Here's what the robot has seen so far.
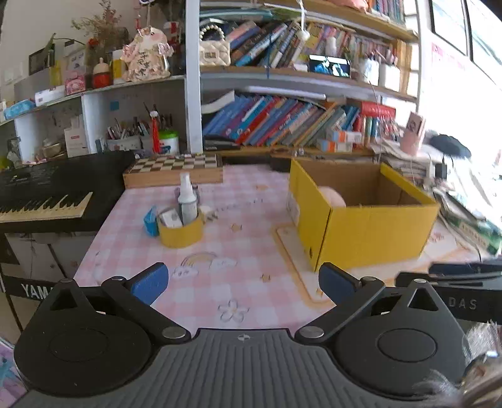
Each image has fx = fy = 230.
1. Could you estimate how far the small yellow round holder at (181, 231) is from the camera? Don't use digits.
Thirty-nine centimetres
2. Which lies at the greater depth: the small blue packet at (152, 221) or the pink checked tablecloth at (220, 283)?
The small blue packet
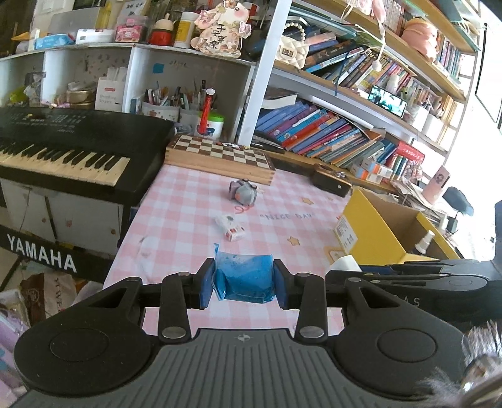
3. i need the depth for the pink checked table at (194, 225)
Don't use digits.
Forty-one centimetres
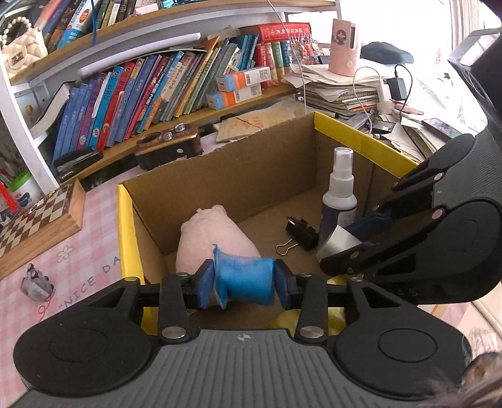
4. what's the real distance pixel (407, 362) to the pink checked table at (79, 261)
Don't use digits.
Forty centimetres
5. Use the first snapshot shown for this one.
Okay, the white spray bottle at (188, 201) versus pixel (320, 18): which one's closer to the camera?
The white spray bottle at (188, 201)
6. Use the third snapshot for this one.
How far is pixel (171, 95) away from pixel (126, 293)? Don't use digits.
Fifty-eight centimetres
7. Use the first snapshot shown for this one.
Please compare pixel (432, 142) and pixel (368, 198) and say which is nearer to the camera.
Pixel (368, 198)
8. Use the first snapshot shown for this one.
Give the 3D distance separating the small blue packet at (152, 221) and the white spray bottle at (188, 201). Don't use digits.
Eight centimetres
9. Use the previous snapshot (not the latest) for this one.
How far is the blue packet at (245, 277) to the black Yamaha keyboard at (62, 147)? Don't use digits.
Sixty-one centimetres
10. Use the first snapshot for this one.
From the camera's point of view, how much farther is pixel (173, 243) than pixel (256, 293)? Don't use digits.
Eight centimetres
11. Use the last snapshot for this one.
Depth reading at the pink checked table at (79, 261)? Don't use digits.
Thirty centimetres
